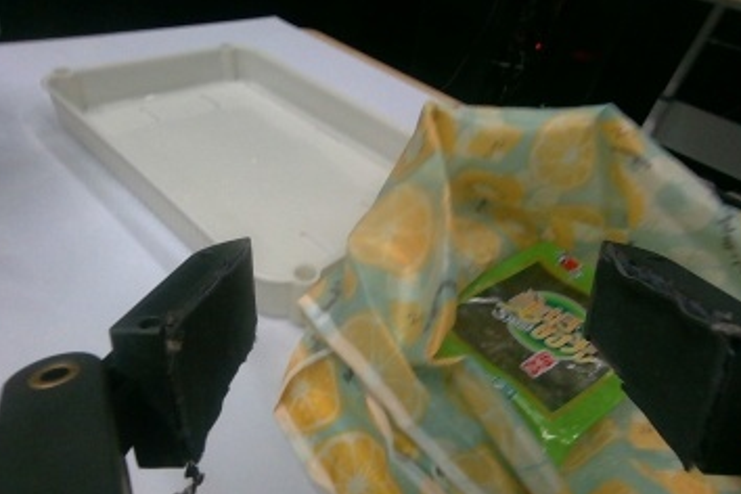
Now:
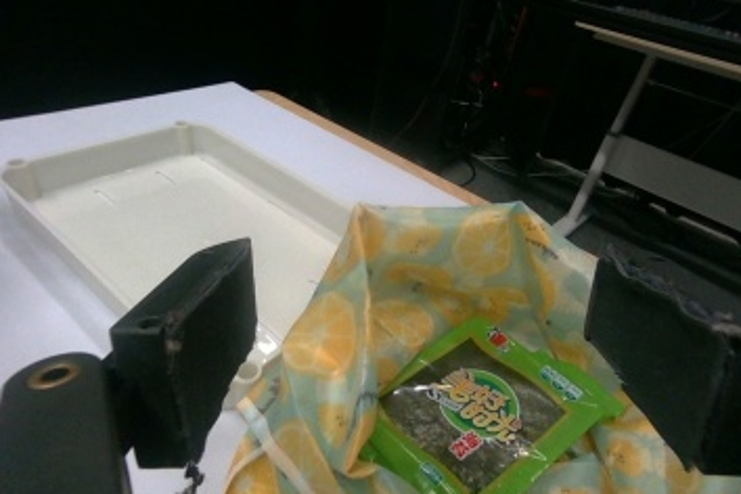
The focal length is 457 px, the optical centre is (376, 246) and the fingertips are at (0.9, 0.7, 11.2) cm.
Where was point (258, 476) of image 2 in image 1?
[315, 382]
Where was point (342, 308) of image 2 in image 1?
[415, 201]
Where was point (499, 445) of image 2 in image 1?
[575, 366]
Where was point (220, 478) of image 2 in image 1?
[275, 381]
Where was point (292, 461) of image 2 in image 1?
[361, 354]
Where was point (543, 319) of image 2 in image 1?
[624, 240]
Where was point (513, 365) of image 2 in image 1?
[587, 289]
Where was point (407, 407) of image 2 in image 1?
[472, 324]
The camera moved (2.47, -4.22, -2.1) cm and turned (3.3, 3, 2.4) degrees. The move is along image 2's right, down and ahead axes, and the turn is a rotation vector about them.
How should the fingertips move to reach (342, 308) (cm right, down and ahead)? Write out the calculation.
Same point in image 1: (415, 201)
Lens distortion: small
With the camera's turn undone = (415, 201) rotated by (-3.3, -3, -2.4) degrees = (390, 226)
Shift in y = 226 - 308 = -82 px
Pixels from centre = 226 - 246 = -20 px
Depth = (focal length × move down - pixels from centre × move ahead) / shift = (457 × (-4.22) - (-20) × (-2.1)) / (-82) = (-1928.54 - 42) / (-82) = -1970.54 / (-82) = 24.0 cm
Right of the camera = (x - centre x) × depth / focal length = (342 - 376) × 24.0 / 457 = -1.8 cm
Down from the camera = (y - centre y) × depth / focal length = (308 - 246) × 24.0 / 457 = 3.3 cm
From the fingertips = (right, down, depth) - fingertips = (-1.8, 3.3, 24.0) - (0.9, 0.7, 11.2) = (-2.7, 2.6, 12.8) cm
Would closing now pinch that exact spot? no
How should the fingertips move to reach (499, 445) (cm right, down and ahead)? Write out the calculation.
Same point in image 1: (575, 366)
Lens distortion: small
With the camera's turn undone = (575, 366) rotated by (-3.3, -3, -2.4) degrees = (555, 384)
Shift in y = 384 - 445 = -61 px
Pixels from centre = 384 - 246 = 138 px
Depth = (focal length × move down - pixels from centre × move ahead) / shift = (457 × (-4.22) - 138 × (-2.1)) / (-61) = (-1928.54 - (-289.8)) / (-61) = -1638.74 / (-61) = 26.9 cm
Right of the camera = (x - centre x) × depth / focal length = (499 - 376) × 26.9 / 457 = 7.2 cm
Down from the camera = (y - centre y) × depth / focal length = (445 - 246) × 26.9 / 457 = 11.7 cm
From the fingertips = (right, down, depth) - fingertips = (7.2, 11.7, 26.9) - (0.9, 0.7, 11.2) = (6.3, 11.0, 15.7) cm
Would closing now pinch that exact spot? no
